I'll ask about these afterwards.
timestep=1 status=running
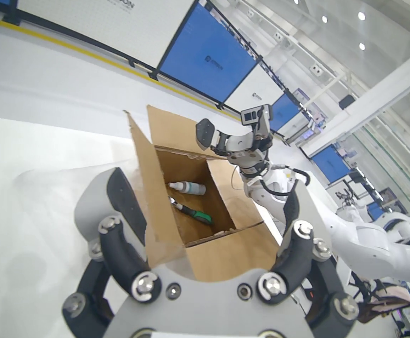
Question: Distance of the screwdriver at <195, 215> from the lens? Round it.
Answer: 0.5m

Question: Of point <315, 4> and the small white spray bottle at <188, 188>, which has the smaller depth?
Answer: The small white spray bottle at <188, 188>

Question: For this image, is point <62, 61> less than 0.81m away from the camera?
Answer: No

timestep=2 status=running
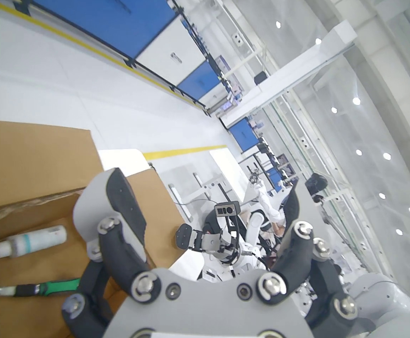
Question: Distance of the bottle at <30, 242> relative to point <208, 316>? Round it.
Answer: 0.4m

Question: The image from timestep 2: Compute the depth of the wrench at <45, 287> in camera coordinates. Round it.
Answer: 0.3m

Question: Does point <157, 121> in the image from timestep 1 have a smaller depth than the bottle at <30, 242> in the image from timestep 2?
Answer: No

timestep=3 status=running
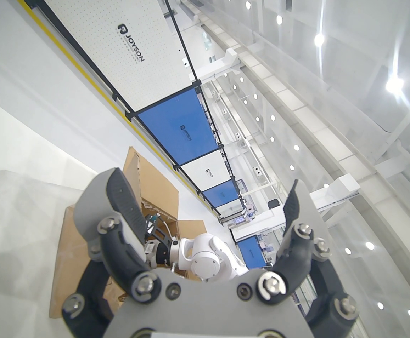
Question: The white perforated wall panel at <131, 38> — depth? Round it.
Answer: 1.9m

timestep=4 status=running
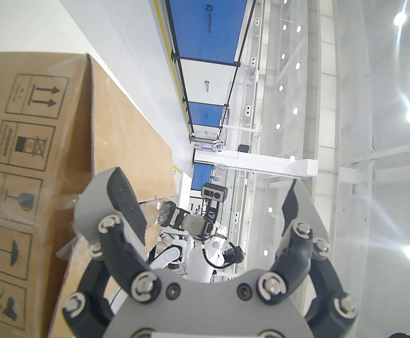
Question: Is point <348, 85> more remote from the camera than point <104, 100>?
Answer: Yes

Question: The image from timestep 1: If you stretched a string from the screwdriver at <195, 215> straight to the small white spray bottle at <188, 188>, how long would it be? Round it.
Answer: 0.1m

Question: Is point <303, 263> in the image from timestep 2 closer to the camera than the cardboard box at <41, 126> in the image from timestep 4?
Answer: Yes

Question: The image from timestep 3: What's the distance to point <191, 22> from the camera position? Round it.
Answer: 7.4m

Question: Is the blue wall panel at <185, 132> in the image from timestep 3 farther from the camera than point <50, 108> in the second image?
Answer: Yes

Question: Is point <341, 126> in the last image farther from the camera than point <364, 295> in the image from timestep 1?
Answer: Yes

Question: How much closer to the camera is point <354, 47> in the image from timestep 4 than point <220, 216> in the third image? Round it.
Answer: 2.6m

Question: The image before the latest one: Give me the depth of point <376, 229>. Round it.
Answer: 4.4m

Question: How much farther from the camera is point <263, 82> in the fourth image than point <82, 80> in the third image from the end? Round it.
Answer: 4.9m

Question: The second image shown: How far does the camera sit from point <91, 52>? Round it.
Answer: 2.1m

